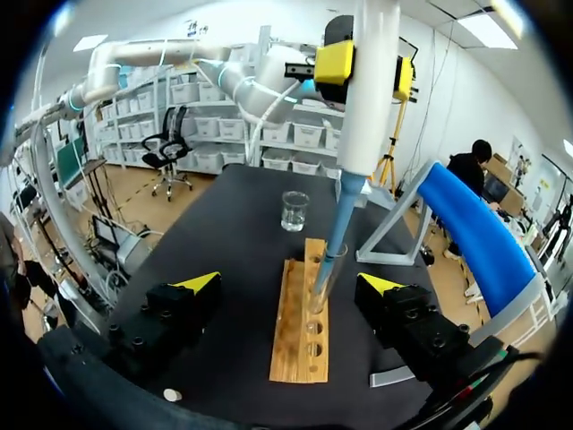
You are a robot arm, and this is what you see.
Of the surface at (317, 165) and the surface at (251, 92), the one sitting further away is the surface at (317, 165).
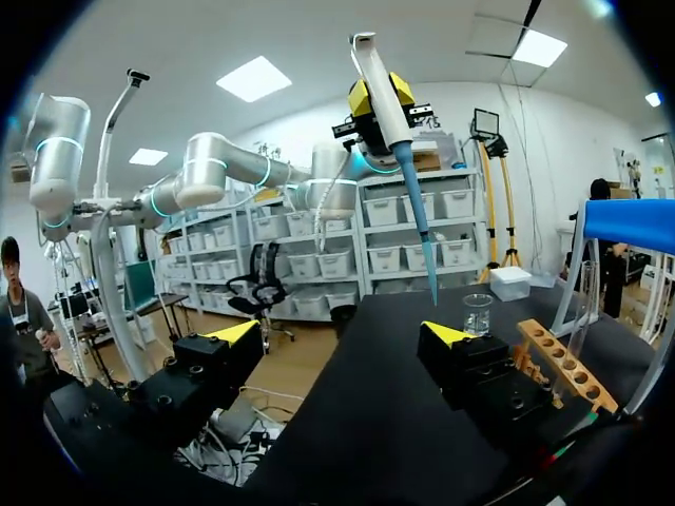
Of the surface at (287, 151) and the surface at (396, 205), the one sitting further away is the surface at (287, 151).
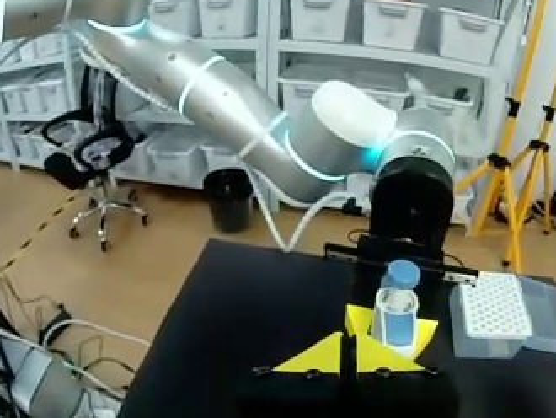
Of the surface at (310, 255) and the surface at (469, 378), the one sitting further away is the surface at (310, 255).
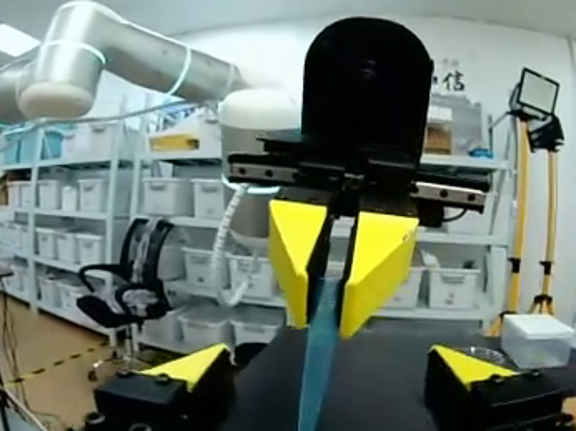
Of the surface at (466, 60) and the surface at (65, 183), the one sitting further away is the surface at (65, 183).
